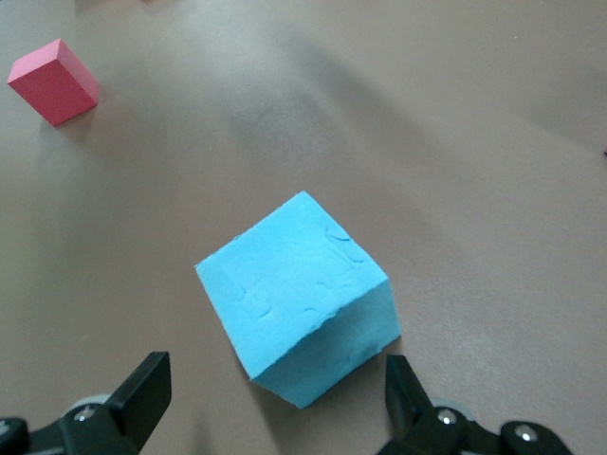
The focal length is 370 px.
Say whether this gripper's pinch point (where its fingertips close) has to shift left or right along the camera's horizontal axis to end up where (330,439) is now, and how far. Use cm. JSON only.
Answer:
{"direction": "right", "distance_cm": 2.2}

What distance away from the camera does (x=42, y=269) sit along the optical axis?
10.97 inches

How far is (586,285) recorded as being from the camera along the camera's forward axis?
0.540 feet

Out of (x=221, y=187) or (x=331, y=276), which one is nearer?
(x=331, y=276)

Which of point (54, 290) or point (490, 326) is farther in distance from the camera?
point (54, 290)

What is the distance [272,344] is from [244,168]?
0.175 m

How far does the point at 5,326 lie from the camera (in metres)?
0.256

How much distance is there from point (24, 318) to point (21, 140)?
0.859ft

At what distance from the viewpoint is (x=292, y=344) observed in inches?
4.98

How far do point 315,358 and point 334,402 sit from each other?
0.040 m

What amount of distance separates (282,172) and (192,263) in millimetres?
88

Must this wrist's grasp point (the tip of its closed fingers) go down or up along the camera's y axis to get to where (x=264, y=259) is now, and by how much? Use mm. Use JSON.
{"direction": "up", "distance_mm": 47}

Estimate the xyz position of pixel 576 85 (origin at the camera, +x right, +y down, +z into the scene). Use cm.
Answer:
(17.2, -9.1, 23.2)

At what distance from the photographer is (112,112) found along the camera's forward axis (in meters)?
0.390

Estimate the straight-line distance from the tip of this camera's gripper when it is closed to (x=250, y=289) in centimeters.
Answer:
4.2

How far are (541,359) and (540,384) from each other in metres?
0.010

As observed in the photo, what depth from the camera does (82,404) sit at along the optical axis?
0.641ft

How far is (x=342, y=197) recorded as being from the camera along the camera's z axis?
23.4cm

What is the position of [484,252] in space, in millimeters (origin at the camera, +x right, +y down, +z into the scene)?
(91, 12, 187)

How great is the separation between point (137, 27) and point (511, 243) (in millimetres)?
562

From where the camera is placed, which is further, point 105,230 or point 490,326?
point 105,230

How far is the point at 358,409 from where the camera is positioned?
0.163m

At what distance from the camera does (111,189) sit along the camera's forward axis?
0.312 metres

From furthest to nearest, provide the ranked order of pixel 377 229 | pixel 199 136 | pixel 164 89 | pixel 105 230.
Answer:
pixel 164 89 > pixel 199 136 > pixel 105 230 > pixel 377 229

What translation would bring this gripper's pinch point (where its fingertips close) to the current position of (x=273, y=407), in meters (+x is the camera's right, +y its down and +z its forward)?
(-0.005, 0.025, 0.010)

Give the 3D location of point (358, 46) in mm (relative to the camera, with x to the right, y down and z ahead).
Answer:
(47, -163, 327)

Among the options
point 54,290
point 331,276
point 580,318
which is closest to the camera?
point 331,276
